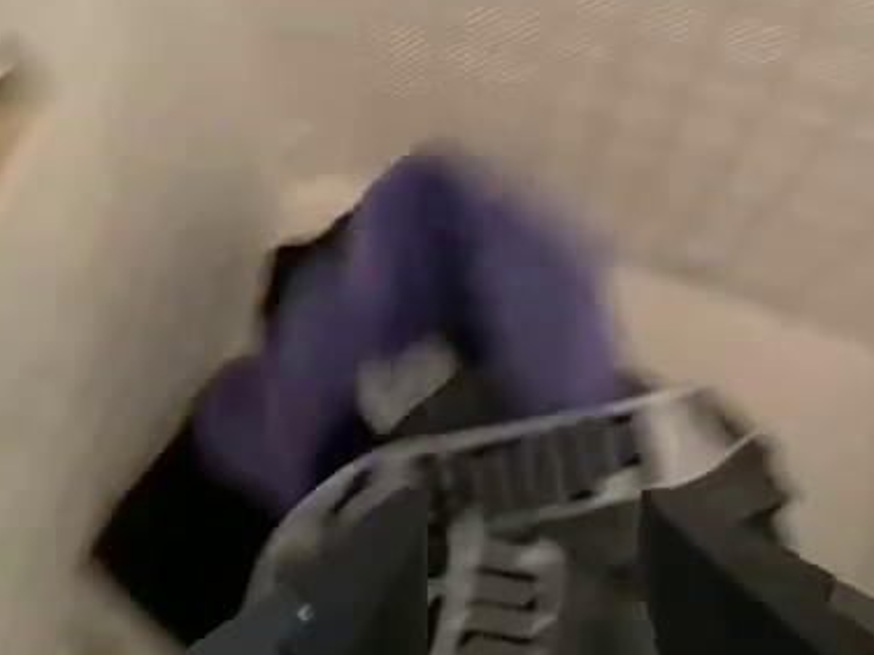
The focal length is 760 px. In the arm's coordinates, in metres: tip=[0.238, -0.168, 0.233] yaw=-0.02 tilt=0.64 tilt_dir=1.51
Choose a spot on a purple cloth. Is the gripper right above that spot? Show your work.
Purple cloth: pixel (359, 314)
Spot straight below the gripper: (505, 560)
Error right in the picture ≈ -0.046 m
Error up in the picture ≈ 0.076 m
Picture right, in the arm's axes = (cos(yaw), sin(yaw)) = (cos(-0.02), sin(-0.02)) = (1.000, -0.020)
Picture up, in the arm's axes = (-sin(yaw), cos(yaw)) = (0.020, 1.000)
Move = error right · picture right + error up · picture up = -0.046 · (1.000, -0.020) + 0.076 · (0.020, 1.000) = (-0.044, 0.077) m
Goal = tip + move = (0.238, -0.168) + (-0.044, 0.077) = (0.194, -0.091) m
Distance to move = √((-0.044)² + 0.077²) = 0.089 m
Lined up (within 0.02 m)? 0.089 ≥ 0.02, so no
